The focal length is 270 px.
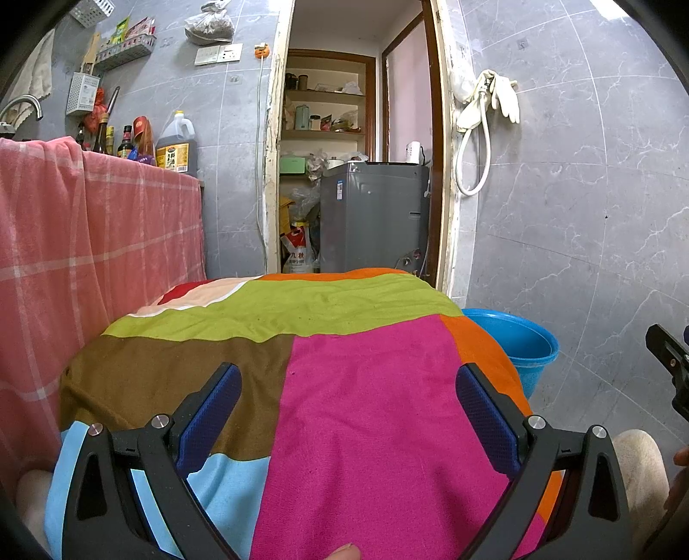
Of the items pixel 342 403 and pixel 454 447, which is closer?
pixel 454 447

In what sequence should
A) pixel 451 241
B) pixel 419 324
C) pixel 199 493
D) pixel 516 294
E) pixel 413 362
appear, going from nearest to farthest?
1. pixel 199 493
2. pixel 413 362
3. pixel 419 324
4. pixel 516 294
5. pixel 451 241

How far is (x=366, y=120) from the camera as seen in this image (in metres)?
1.904

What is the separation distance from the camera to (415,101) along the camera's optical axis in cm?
136.4

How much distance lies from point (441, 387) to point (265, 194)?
79.8cm

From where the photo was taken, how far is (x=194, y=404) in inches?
2.98

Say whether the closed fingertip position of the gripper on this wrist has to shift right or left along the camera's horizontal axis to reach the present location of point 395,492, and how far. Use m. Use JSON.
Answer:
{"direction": "right", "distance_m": 0.028}

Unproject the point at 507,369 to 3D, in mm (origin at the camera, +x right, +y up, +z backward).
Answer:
(178, -87, -242)

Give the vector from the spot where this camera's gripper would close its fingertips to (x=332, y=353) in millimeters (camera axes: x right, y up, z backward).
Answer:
(-13, -27, -122)

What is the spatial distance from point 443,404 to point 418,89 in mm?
1808

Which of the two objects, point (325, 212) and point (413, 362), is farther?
point (325, 212)

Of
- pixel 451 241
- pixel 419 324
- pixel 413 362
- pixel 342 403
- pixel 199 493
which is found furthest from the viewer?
pixel 451 241

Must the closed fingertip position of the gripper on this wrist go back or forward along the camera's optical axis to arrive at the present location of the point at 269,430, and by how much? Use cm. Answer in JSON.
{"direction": "forward", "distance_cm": 3.2}

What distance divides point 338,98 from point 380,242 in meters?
1.496

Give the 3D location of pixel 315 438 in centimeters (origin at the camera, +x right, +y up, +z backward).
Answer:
(-2.0, -9.8, -15.4)

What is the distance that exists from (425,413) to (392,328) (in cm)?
12.3

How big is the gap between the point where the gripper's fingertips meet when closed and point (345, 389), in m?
0.087

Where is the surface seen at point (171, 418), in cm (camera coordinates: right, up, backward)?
(-5.8, -4.2, -6.6)

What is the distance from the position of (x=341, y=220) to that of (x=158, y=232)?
1021mm

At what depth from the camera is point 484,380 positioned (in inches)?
3.55

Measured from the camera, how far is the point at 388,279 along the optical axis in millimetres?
473

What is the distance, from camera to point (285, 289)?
0.435 meters

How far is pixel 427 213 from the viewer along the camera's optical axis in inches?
54.32

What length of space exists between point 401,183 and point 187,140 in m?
1.049

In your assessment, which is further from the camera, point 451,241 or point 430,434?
point 451,241

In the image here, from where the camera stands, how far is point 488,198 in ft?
3.040

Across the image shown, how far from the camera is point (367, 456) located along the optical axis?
141 millimetres
